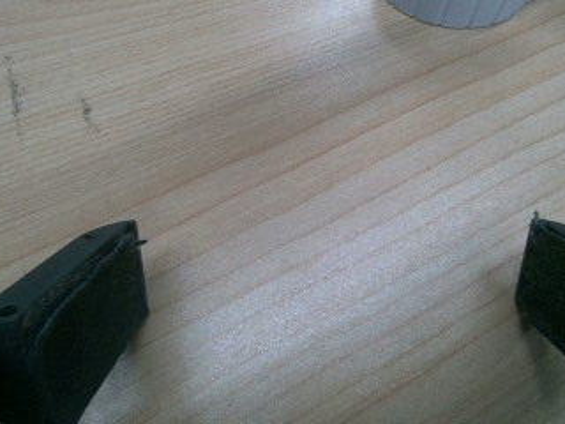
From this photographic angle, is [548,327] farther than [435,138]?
No

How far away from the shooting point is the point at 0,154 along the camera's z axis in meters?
0.117

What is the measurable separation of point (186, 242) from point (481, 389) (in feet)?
0.262

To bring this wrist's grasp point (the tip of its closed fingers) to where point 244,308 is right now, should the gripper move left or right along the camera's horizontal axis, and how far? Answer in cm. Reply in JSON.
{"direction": "left", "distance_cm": 2.2}

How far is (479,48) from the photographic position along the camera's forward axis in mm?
134

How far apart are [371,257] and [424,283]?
15 millimetres

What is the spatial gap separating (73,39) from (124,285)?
10.9cm

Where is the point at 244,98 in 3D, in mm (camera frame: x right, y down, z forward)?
(-12, -37, 125)

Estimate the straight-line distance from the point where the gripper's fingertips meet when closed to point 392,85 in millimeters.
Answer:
56

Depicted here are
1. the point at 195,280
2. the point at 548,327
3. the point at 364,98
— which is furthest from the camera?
the point at 364,98

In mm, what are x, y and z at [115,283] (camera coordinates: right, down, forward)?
(-32, 14, 73)

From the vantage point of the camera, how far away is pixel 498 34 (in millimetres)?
137

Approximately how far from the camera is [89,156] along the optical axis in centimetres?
11.6

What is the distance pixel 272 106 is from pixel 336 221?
45 millimetres

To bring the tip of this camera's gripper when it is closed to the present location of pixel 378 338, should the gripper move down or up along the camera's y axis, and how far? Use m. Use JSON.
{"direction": "down", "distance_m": 0.024}

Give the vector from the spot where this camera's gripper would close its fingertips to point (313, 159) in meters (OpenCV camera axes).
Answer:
(-0.003, -0.022, 0.002)

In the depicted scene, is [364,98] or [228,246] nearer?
[228,246]

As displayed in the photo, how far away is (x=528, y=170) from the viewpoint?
0.111 meters

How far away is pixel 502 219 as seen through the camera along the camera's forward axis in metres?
0.104

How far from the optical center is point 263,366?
0.292 feet

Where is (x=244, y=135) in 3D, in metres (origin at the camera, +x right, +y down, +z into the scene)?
(-0.012, -0.024, 0.119)

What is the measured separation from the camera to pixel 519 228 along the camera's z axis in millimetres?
103

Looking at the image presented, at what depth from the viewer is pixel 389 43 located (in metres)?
0.136

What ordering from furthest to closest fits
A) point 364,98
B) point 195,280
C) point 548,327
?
point 364,98
point 195,280
point 548,327

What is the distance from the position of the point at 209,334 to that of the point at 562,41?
0.509 feet

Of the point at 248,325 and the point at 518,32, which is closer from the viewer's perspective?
the point at 248,325

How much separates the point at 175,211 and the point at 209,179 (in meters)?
0.013
